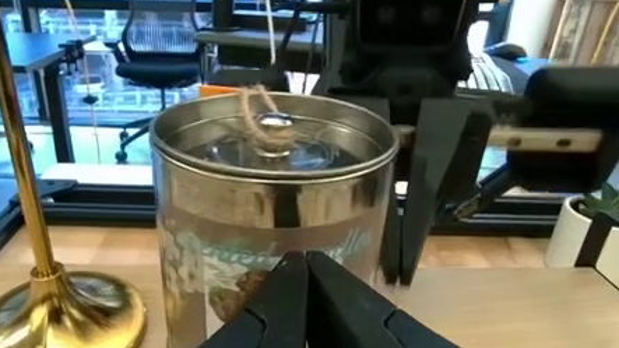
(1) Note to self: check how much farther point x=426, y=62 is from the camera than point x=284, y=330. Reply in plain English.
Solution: From the viewpoint, point x=426, y=62 is farther than point x=284, y=330 by approximately 15.3 cm.
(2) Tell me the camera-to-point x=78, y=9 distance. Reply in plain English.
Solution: Seen from the camera, point x=78, y=9 lies at a depth of 290.8 cm.
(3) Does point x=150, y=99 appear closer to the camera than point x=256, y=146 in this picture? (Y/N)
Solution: N
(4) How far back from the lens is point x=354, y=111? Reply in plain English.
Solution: In camera coordinates, point x=354, y=111 has a depth of 15.6 cm.
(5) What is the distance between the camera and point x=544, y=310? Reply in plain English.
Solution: The range from the camera to point x=544, y=310 is 21.4 cm.
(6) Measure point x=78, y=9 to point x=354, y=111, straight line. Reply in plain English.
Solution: Taking depth into account, point x=78, y=9 and point x=354, y=111 are 334.5 cm apart.
